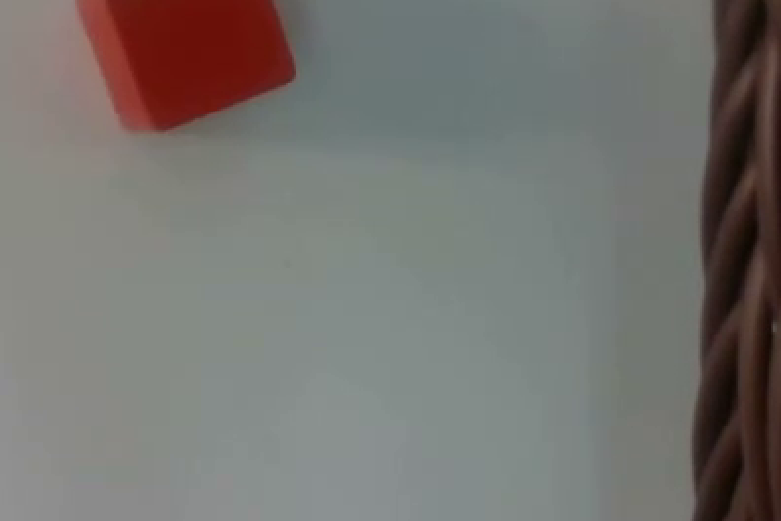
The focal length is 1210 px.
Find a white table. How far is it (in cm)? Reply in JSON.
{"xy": [221, 460], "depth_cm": 26.2}
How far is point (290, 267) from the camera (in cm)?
26.2
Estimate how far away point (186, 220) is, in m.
0.252
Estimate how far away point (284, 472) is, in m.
0.269
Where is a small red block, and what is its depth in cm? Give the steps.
Location: (188, 30)
Opposite edges: (97, 63), (272, 1)
Span in the image = sqrt((272 - 97)**2 + (63 - 1)**2) = 186 px
True span ~ 3.6 cm
Distance from the camera = focal length * true span / span in the image = 1210 * 3.6 / 186 = 23.4 cm
